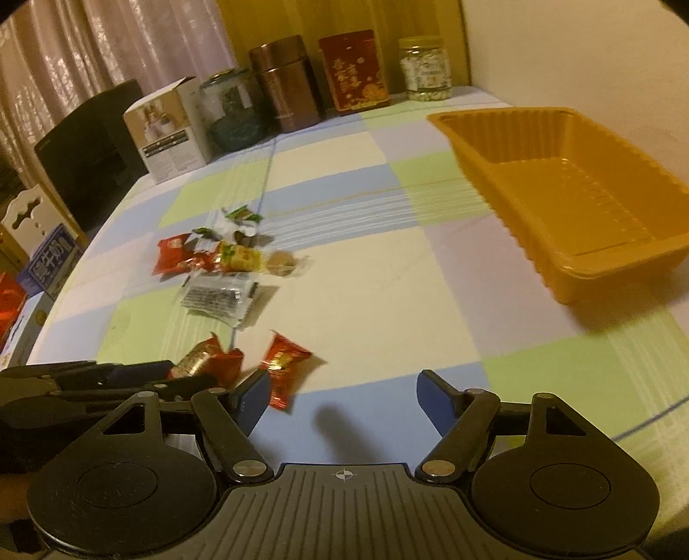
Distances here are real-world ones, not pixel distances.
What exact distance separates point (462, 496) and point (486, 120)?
0.380 meters

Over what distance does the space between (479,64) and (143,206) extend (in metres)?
0.764

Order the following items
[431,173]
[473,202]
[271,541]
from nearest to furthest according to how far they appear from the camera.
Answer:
[271,541]
[473,202]
[431,173]

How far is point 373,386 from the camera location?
193 mm

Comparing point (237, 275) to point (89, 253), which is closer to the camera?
point (237, 275)

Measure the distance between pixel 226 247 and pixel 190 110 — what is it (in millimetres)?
417

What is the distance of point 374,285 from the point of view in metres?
0.250

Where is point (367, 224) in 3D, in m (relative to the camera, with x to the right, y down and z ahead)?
(0.023, -0.072, 0.307)

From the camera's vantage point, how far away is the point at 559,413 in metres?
0.072

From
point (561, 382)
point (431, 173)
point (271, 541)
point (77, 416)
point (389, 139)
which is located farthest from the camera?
point (389, 139)

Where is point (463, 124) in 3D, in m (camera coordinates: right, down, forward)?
(0.136, -0.197, 0.309)

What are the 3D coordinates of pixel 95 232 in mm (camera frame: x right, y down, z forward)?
(-833, -222, 831)

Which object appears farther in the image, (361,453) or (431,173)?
(431,173)

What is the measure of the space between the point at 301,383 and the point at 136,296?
25.2 centimetres

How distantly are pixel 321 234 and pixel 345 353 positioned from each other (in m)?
0.142

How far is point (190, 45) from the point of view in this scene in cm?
101.5

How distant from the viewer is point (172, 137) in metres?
0.512

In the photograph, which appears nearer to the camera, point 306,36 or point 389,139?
point 389,139

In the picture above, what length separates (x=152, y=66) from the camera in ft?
3.387

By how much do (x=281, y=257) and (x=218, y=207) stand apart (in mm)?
205

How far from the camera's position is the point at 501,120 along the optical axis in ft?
0.997

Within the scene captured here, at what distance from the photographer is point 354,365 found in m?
0.206

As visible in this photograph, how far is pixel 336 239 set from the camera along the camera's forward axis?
0.301 m
